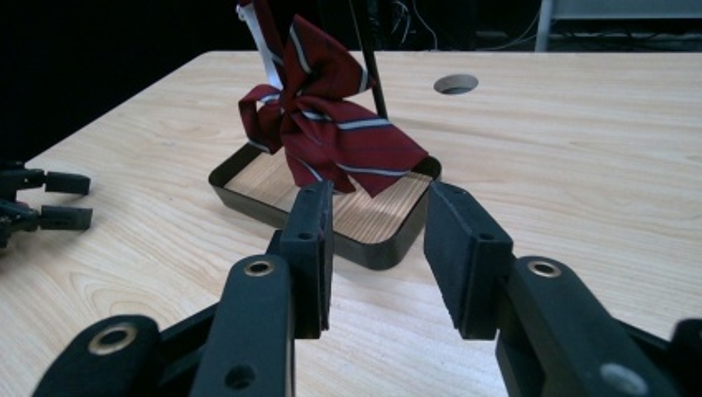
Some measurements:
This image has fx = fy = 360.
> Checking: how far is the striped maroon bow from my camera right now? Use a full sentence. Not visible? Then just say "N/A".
The striped maroon bow has a depth from the camera of 249 millimetres.
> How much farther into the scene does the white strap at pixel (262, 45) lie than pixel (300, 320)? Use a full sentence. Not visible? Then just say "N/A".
The front-to-back separation from pixel (300, 320) back to the white strap at pixel (262, 45) is 158 millimetres.
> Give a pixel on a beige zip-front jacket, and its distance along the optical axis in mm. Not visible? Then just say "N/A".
N/A
